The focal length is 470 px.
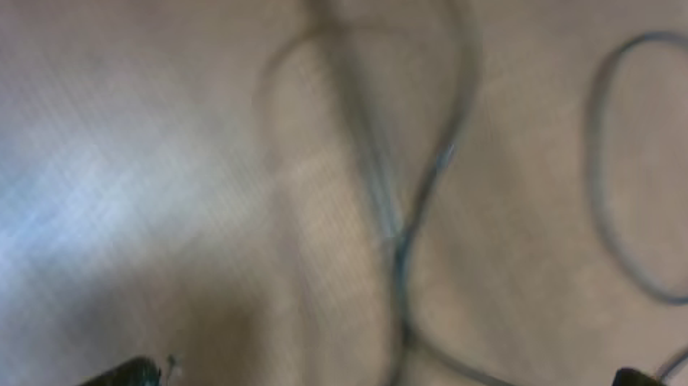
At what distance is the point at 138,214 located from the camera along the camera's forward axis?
0.143 meters

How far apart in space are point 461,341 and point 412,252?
0.044m

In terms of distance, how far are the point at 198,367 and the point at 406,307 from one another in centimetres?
7.7

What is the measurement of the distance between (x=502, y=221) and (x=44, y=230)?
0.549 ft

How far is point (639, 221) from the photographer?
249 mm

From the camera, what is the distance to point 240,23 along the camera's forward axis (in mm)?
165

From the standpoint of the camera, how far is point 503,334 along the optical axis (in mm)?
197

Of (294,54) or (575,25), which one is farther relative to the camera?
(575,25)

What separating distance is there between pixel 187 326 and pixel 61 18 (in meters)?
0.095

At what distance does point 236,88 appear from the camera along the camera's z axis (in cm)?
16.2

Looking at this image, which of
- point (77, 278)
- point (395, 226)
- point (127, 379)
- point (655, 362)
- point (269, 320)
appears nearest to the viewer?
point (127, 379)

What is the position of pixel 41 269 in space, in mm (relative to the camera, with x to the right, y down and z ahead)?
(-80, 21, 131)

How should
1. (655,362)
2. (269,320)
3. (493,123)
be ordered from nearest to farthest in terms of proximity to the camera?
(269,320) → (493,123) → (655,362)

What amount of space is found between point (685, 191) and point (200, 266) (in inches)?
11.37

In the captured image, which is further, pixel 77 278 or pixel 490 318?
pixel 490 318

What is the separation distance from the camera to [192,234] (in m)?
0.149

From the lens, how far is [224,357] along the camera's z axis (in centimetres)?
14.8

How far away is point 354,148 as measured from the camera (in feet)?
0.583

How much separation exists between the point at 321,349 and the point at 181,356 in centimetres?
4.5

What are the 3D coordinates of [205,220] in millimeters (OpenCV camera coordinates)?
(-43, 9, 151)

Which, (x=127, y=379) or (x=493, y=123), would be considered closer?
(x=127, y=379)

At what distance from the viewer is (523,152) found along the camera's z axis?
216 mm

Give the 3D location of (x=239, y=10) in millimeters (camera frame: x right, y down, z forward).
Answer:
(-35, -61, 166)
